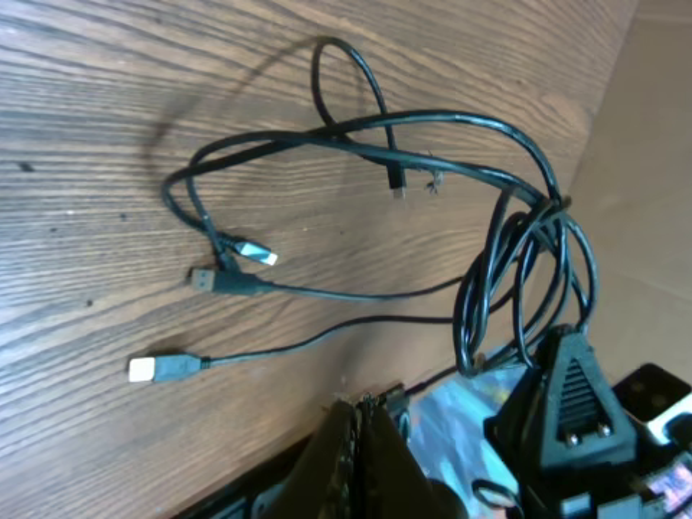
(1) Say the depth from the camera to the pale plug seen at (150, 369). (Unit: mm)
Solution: 285 millimetres, roughly.
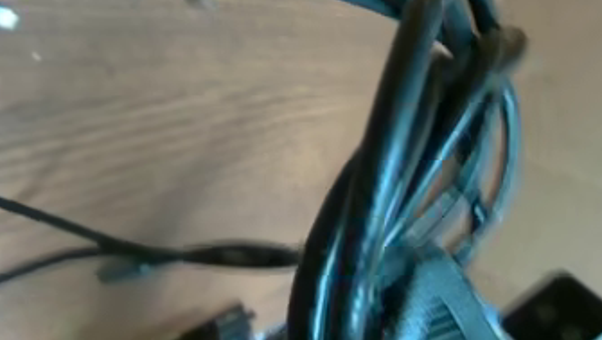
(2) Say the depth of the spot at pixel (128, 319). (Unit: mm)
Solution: 403 millimetres, roughly.
